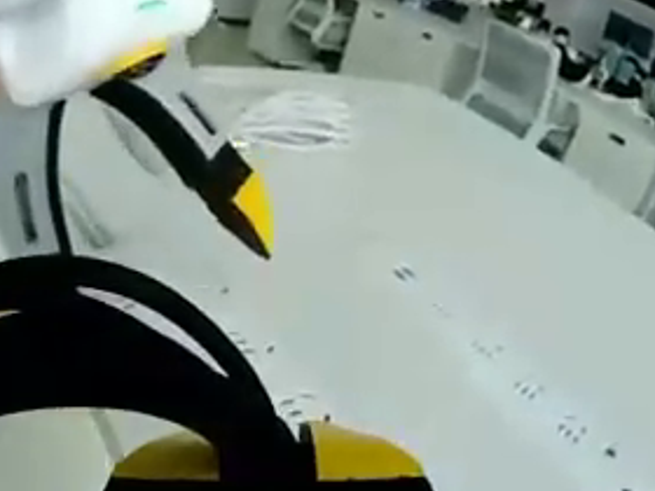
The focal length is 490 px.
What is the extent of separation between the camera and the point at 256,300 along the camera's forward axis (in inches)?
11.69

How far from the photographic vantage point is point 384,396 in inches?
10.36

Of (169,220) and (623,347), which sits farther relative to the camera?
(623,347)

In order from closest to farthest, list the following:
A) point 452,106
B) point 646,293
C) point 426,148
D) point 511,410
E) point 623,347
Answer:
point 511,410
point 623,347
point 646,293
point 426,148
point 452,106

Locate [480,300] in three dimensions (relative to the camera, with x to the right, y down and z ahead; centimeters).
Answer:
(11.9, 4.3, 37.0)

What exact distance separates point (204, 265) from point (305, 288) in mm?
67

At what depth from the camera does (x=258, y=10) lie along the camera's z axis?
367.1 centimetres

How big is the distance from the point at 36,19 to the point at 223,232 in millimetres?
238

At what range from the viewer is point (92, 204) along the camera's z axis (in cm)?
32.3

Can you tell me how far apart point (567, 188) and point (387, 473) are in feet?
2.368

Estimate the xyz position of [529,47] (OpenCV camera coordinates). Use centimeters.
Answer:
(92.2, -85.7, 195.0)

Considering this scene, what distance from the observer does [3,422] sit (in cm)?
17.4

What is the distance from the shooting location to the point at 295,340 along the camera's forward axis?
0.279 metres

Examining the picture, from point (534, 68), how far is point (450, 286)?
1973 mm

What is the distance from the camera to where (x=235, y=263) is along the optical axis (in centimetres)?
32.0

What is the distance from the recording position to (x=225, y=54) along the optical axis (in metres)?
3.571

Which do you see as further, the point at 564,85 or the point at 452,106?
the point at 564,85

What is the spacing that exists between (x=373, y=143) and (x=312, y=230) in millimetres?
240

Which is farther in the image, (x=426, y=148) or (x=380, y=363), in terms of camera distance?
(x=426, y=148)

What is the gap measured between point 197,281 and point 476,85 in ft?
7.501

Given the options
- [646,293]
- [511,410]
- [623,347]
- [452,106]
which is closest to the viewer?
[511,410]

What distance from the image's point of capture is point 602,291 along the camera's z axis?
45.0cm

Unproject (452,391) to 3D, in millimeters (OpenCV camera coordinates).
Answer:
(76, 87, 281)
